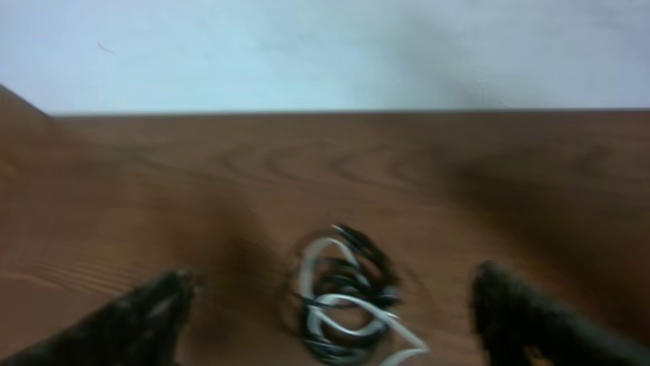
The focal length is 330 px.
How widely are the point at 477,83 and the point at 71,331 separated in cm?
49.3

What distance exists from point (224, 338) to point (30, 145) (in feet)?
2.177

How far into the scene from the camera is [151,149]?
629 millimetres

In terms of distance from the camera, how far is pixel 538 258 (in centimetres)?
38.8

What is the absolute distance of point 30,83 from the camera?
65.6cm

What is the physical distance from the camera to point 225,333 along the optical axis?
0.438 m

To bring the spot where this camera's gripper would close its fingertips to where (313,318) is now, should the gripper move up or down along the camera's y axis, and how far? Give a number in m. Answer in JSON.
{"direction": "down", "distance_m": 0.141}

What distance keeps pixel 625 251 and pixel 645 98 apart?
8.11 inches

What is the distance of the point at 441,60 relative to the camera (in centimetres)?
42.5

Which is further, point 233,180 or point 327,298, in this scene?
point 233,180

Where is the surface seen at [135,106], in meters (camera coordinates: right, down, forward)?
(-0.375, -0.151, 0.659)

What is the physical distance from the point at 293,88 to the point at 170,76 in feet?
0.702

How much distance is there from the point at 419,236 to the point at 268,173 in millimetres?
255

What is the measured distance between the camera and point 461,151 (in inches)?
18.62

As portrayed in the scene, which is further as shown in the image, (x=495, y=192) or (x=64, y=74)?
(x=64, y=74)

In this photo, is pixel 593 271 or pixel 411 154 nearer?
pixel 593 271

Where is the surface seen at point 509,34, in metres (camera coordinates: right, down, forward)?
(0.215, -0.169, 0.374)

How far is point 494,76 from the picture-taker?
43.2 cm

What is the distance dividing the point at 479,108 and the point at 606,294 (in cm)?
27.8

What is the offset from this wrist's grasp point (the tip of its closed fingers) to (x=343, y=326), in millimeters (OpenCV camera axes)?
(27, 145, 313)

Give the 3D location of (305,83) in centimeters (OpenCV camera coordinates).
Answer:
(-2.6, -15.1, 51.1)

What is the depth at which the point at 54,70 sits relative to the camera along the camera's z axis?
0.602 m

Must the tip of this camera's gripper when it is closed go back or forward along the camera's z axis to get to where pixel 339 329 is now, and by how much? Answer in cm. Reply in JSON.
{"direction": "forward", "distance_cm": 31.1}

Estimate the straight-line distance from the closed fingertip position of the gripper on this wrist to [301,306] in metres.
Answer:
0.361

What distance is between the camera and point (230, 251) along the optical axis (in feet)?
1.616

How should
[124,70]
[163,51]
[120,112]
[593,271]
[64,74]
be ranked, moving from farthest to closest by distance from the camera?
[120,112]
[64,74]
[124,70]
[163,51]
[593,271]

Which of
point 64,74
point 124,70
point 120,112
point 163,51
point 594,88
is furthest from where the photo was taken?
point 120,112
